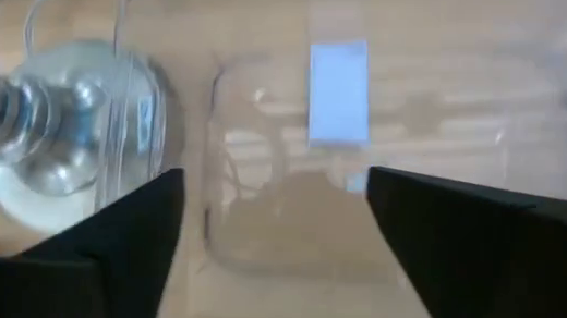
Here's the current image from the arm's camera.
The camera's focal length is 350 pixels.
Jaw opening for the white block (centimeters)? 4 centimetres.
How much length does the white block have (centimeters)? 6 centimetres.
Tell me how far into the scene the white block sits, measured from the camera. (in centimeters) 21 centimetres.
